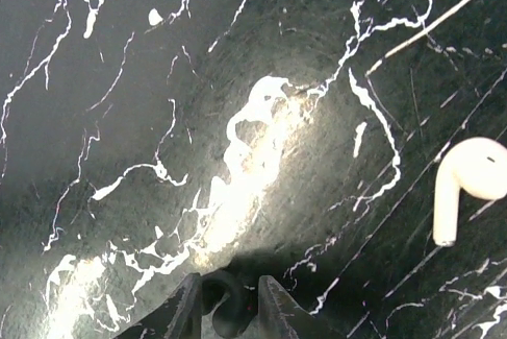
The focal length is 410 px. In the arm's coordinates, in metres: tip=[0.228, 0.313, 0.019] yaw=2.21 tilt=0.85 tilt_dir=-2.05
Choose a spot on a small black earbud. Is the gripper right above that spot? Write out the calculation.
Small black earbud: pixel (228, 308)
Spot straight below the gripper: (235, 280)
Gap right in the image ≈ -0.001 m
Gap up in the image ≈ -0.010 m
Image right, in the arm's axes = (cos(yaw), sin(yaw)) = (cos(2.21), sin(2.21)) = (-0.597, 0.803)
Image up, in the arm's axes = (-sin(yaw), cos(yaw)) = (-0.803, -0.597)
Move = gap right × image right + gap up × image up = -0.001 × (-0.597, 0.803) + (-0.010) × (-0.803, -0.597) = (0.009, 0.005) m
New position = tip + move = (0.228, 0.313) + (0.009, 0.005) = (0.237, 0.318) m
Length of the move = √(0.009² + 0.005²) = 0.010 m
Lined up (within 0.02 m)? 0.010 < 0.02, so yes
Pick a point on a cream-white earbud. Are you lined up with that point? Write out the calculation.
Cream-white earbud: pixel (467, 179)
Spot straight below the gripper: (235, 280)
Gap right in the image ≈ 0.074 m
Gap up in the image ≈ 0.037 m
Image right, in the arm's axes = (cos(yaw), sin(yaw)) = (cos(2.21), sin(2.21)) = (-0.597, 0.803)
Image up, in the arm's axes = (-sin(yaw), cos(yaw)) = (-0.803, -0.597)
Move = gap right × image right + gap up × image up = 0.074 × (-0.597, 0.803) + 0.037 × (-0.803, -0.597) = (-0.074, 0.037) m
New position = tip + move = (0.228, 0.313) + (-0.074, 0.037) = (0.154, 0.350) m
Length of the move = √((-0.074)² + 0.037²) = 0.083 m
Lined up (within 0.02 m)? 0.083 ≥ 0.02, so no
